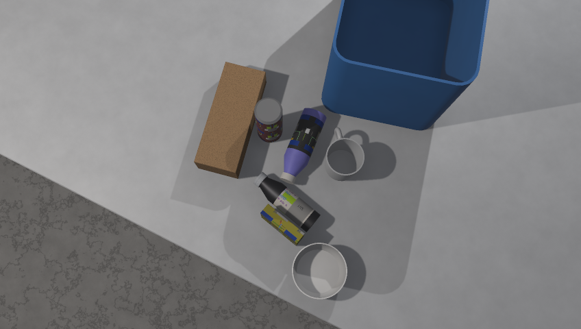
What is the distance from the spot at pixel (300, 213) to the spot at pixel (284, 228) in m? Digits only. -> 0.051
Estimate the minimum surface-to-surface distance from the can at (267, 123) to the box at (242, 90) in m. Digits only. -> 0.009
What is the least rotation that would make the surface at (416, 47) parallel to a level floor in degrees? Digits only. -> 0
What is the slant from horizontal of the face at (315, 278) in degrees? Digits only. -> 0
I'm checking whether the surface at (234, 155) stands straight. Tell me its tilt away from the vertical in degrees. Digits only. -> 90
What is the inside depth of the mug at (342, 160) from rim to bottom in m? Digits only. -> 0.070
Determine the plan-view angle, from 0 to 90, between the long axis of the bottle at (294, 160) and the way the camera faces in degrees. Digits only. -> 18
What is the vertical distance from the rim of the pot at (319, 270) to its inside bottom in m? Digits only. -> 0.041
